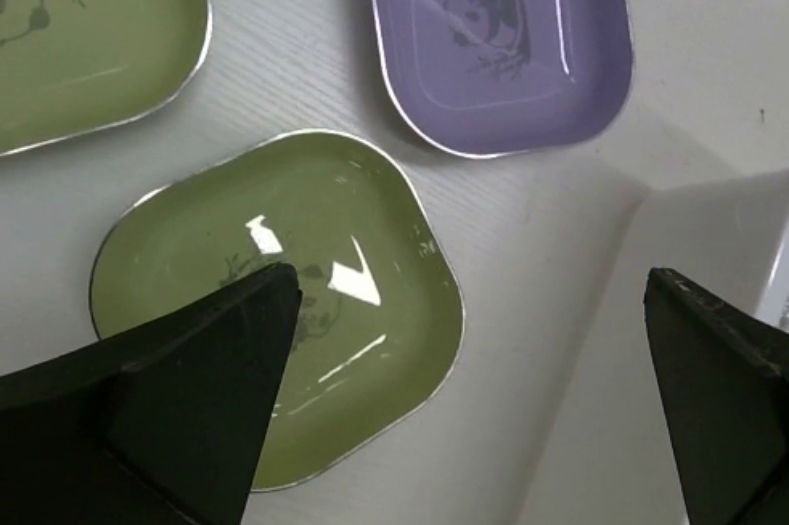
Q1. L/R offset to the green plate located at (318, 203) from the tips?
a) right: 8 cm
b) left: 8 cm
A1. b)

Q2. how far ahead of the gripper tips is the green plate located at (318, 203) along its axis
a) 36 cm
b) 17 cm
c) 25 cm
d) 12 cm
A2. d)

